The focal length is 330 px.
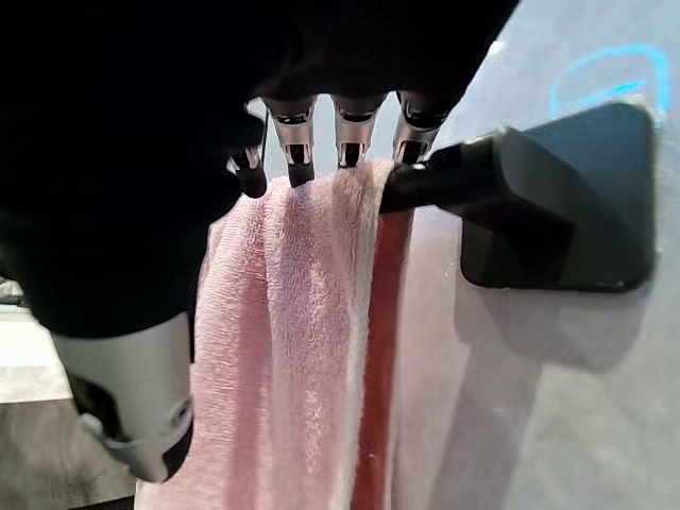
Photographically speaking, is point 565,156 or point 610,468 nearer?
point 610,468

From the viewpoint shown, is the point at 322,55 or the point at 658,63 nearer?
the point at 322,55

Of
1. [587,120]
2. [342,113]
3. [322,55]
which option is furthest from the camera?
[587,120]

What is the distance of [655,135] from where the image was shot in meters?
0.14

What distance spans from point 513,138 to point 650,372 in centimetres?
11.0

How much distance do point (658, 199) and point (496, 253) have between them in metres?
0.07

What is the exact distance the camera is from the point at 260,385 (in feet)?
0.57

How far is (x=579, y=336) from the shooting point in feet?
0.51

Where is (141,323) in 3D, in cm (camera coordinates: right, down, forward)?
(-4.4, 1.3, 8.2)

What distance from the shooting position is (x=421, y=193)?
142 millimetres

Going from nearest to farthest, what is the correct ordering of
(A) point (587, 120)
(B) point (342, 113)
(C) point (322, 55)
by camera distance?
(C) point (322, 55)
(B) point (342, 113)
(A) point (587, 120)

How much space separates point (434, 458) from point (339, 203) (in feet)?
0.55

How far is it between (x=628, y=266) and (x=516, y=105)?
4.49 inches

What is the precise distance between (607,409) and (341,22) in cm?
17.9

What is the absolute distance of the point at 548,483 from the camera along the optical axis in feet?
0.51

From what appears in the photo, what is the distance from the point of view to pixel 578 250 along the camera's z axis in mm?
159

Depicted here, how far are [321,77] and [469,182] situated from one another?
0.07 m

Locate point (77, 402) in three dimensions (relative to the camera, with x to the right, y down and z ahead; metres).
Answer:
(-0.063, 0.034, 0.087)

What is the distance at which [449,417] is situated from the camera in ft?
0.66

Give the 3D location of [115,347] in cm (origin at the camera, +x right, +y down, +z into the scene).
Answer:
(-5.0, 1.9, 8.2)

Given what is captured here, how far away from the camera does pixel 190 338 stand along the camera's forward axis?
0.10 meters

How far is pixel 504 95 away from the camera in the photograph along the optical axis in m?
0.21
